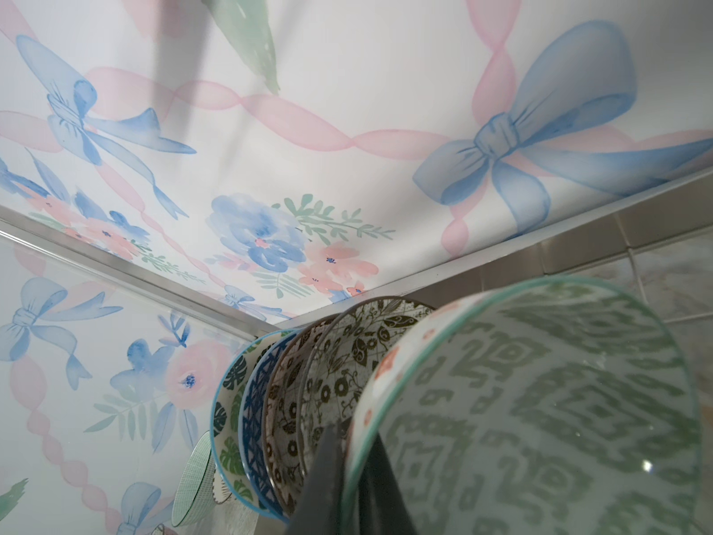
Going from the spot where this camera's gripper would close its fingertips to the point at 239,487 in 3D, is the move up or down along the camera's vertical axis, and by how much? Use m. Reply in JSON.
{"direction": "down", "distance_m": 0.084}

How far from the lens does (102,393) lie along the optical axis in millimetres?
570

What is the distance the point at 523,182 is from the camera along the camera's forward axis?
23.4cm

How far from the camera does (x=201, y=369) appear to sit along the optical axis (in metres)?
0.686

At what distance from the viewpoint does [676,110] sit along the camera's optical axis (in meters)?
0.174

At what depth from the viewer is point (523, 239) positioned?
269 mm

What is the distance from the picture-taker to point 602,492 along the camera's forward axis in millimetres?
109

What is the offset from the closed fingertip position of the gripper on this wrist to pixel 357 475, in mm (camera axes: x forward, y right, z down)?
(-26, 3, -6)

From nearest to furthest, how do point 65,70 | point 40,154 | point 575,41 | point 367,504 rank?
1. point 367,504
2. point 575,41
3. point 65,70
4. point 40,154

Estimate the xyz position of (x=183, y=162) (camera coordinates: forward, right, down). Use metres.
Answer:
(0.318, -0.185, -0.106)

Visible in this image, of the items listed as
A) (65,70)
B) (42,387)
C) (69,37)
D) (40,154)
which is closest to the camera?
(69,37)

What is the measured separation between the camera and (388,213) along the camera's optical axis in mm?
301

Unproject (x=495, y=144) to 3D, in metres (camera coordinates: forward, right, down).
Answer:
(0.216, 0.100, -0.083)

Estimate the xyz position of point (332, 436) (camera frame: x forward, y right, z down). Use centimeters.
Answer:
(8.0, -0.7, 4.2)

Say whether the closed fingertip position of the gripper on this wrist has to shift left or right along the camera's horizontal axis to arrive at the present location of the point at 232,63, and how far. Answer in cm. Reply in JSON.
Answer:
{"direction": "left", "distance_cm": 8.8}

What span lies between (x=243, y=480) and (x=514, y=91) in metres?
0.291

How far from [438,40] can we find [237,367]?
24.7cm

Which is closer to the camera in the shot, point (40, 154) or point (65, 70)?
point (65, 70)

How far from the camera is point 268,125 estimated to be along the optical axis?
10.01 inches

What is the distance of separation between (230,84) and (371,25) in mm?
120

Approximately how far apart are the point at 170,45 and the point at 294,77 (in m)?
0.096

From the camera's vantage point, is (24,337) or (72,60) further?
(24,337)

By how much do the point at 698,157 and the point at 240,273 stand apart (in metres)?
0.528

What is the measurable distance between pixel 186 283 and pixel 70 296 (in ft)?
0.695

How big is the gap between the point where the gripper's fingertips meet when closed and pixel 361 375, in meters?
0.098

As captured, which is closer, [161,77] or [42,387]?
[161,77]

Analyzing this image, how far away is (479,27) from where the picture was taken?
0.166 meters
